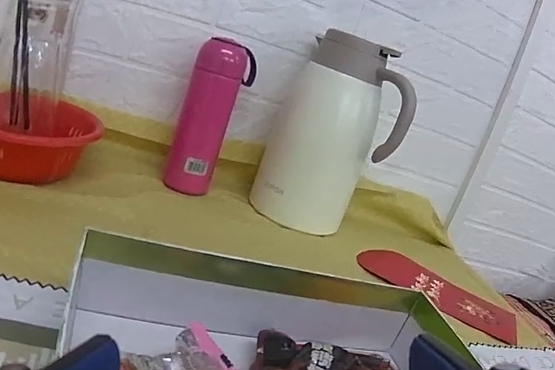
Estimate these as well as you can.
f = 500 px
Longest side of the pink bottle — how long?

Physically, the pink bottle is about 203 mm in length.

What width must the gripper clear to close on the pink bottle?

The pink bottle is roughly 63 mm across.

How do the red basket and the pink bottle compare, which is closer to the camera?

Comparing the red basket and the pink bottle, the smaller distance from the camera belongs to the red basket.

